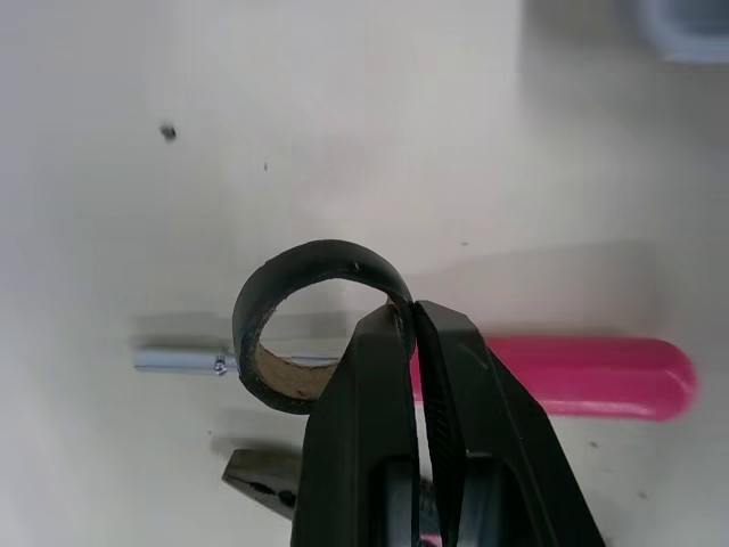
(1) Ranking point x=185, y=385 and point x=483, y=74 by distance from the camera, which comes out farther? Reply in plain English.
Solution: Looking at point x=185, y=385 and point x=483, y=74, the one further back is point x=185, y=385.
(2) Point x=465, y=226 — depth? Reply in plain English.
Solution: The photo places point x=465, y=226 at a depth of 12.1 centimetres.
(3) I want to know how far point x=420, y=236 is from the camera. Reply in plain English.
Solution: The z-distance from the camera to point x=420, y=236 is 12.4 centimetres.
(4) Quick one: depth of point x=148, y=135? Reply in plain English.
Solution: The camera is separated from point x=148, y=135 by 12.2 centimetres.
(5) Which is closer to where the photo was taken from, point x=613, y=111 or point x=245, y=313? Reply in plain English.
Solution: Point x=613, y=111 and point x=245, y=313 differ in depth, and the closer of them is point x=245, y=313.
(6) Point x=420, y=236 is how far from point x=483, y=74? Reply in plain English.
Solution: The distance from point x=483, y=74 to point x=420, y=236 is 4.3 centimetres.
